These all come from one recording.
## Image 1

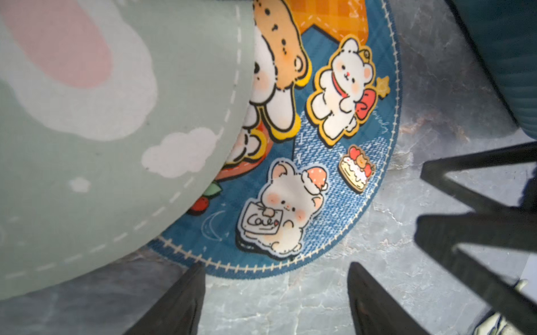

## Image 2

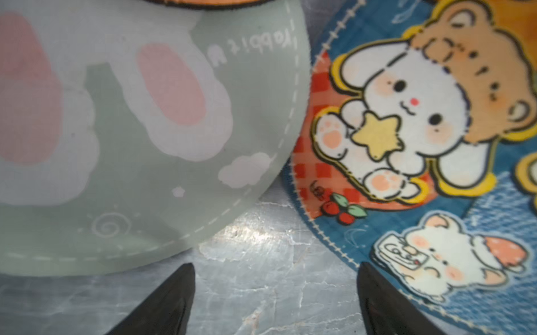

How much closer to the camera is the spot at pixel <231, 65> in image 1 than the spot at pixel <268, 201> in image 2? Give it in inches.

1.3

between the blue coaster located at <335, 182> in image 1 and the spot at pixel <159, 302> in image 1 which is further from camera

blue coaster located at <335, 182> in image 1

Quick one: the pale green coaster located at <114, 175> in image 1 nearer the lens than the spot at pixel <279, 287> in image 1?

yes

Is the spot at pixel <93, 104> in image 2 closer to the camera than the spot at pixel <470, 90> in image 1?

yes

